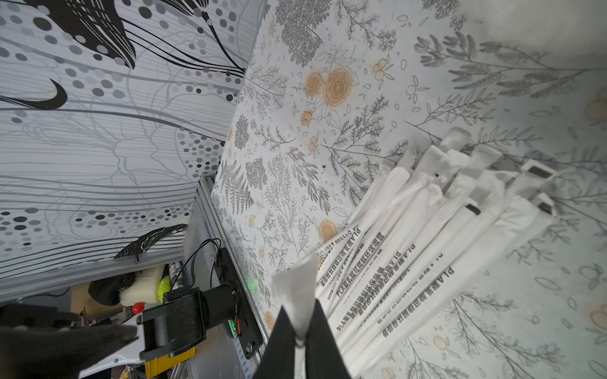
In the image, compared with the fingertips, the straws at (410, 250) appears higher.
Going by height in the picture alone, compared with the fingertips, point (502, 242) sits higher.
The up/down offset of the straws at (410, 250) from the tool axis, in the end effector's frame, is 3.6 cm down.
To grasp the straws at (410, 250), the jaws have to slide right.
